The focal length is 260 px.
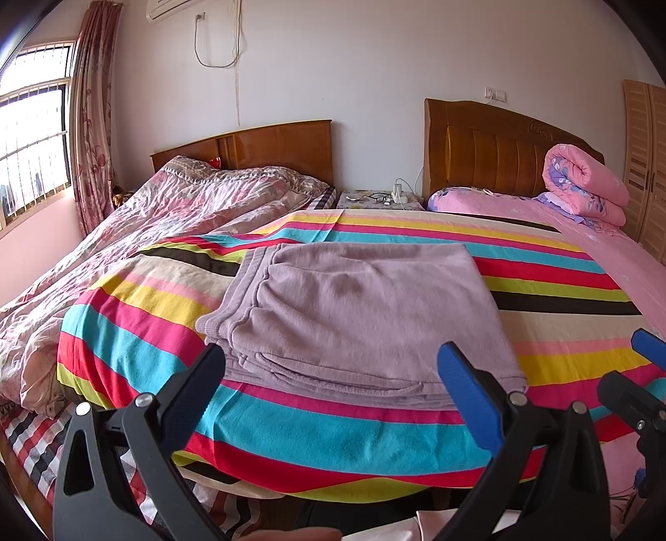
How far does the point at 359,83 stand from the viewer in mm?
1309

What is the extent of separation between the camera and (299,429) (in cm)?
20.1

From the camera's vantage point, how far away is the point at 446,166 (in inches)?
55.18

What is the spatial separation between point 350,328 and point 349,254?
0.135 metres

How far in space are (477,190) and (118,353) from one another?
1698mm

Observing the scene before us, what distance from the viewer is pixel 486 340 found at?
21.6cm

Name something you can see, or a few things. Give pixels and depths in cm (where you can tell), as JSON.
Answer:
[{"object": "mauve pants", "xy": [358, 311], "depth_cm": 26.6}, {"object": "crumpled pink quilt", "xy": [146, 233], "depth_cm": 105.8}, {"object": "rolled pink duvet", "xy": [586, 183]}, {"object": "striped blanket", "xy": [541, 291], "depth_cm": 33.8}]

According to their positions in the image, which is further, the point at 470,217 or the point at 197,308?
the point at 470,217

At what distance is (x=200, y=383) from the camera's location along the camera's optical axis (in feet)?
0.281

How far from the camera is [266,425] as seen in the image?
0.667 ft

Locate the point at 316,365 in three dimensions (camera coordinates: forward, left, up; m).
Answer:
(0.208, 0.013, -0.077)

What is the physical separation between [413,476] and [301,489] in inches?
3.95

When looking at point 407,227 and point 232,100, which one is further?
point 232,100

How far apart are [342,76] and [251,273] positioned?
1.592m

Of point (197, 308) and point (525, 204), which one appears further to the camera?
point (525, 204)

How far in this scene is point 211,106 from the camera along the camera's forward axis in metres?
1.440

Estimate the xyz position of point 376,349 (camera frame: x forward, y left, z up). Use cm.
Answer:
(22.4, -4.0, -6.9)

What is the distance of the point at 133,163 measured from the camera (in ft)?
5.501
